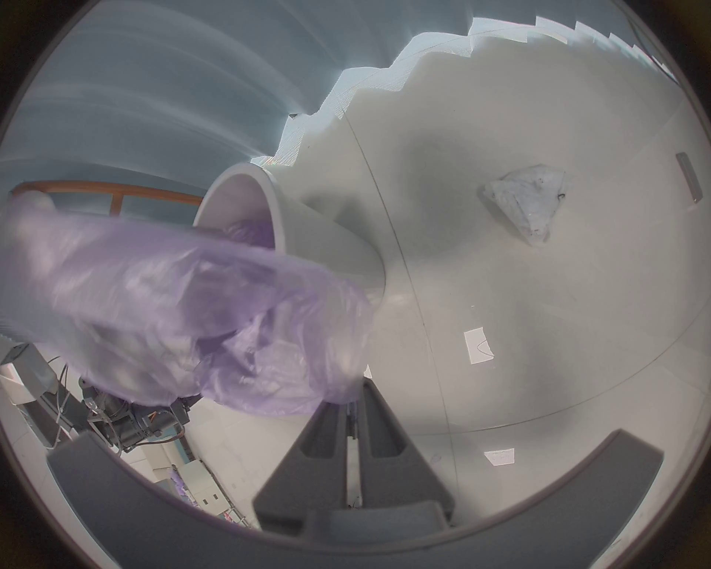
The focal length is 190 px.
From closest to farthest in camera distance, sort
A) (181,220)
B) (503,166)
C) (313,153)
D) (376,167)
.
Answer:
1. (503,166)
2. (376,167)
3. (313,153)
4. (181,220)

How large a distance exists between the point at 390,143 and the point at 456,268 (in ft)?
0.83

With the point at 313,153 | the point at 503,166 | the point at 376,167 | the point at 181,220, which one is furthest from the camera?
the point at 181,220

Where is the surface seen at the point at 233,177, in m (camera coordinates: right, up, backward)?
(-0.127, 0.112, -0.164)

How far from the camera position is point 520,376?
0.667 ft

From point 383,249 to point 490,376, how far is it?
0.26 meters

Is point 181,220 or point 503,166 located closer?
point 503,166

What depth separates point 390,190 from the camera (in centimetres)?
30.9

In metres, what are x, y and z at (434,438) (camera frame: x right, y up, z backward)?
(0.138, -0.264, -0.258)

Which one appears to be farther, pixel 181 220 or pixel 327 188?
pixel 181 220

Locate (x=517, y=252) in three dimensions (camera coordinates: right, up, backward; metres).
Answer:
(0.224, 0.044, -0.211)

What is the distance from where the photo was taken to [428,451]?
0.26 m

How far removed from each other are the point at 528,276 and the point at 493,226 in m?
0.09

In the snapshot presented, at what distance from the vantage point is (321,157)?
15.05 inches

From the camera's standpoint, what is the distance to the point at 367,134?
0.32m

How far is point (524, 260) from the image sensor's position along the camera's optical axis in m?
0.21

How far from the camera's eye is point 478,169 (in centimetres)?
23.0

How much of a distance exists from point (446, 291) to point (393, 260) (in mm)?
99

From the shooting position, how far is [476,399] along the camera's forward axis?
23.4 cm

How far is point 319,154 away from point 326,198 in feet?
0.39

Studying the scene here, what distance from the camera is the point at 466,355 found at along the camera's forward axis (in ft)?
0.81

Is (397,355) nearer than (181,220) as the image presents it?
Yes

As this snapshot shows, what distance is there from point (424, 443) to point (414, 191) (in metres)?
0.43
